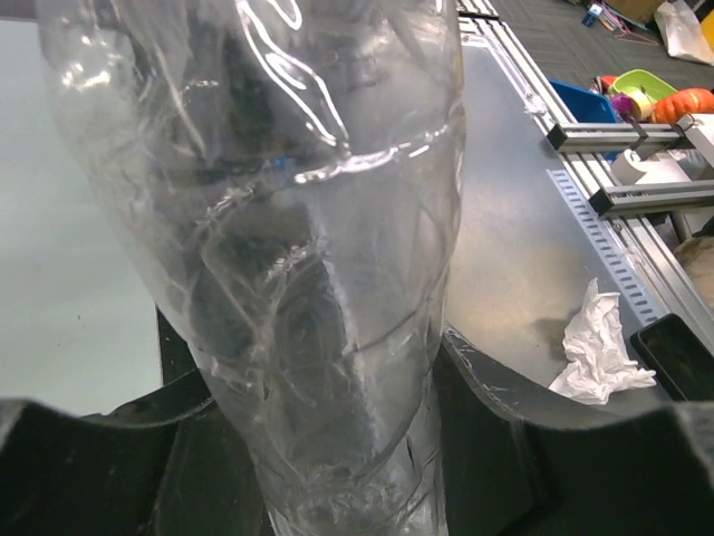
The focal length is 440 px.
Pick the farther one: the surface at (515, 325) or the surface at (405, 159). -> The surface at (515, 325).
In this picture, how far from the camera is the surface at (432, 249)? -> Approximately 9 cm.
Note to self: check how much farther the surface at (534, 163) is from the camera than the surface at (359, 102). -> Approximately 52 cm.
